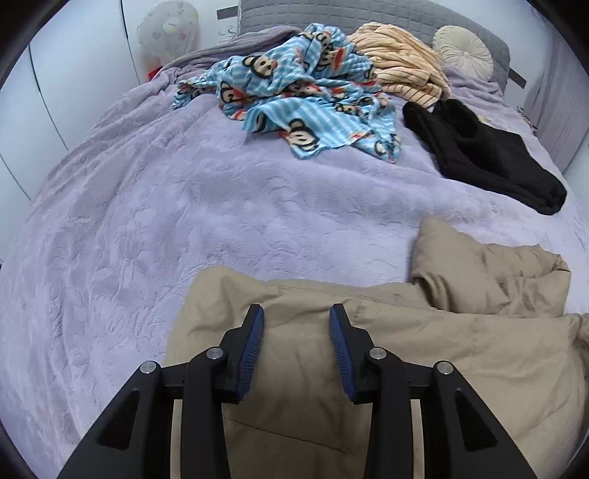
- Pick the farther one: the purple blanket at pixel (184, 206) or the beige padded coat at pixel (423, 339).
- The purple blanket
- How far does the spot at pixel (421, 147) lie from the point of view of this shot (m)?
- 0.330m
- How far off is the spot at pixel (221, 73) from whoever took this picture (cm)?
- 30.8cm
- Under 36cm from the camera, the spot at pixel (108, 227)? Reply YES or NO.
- YES
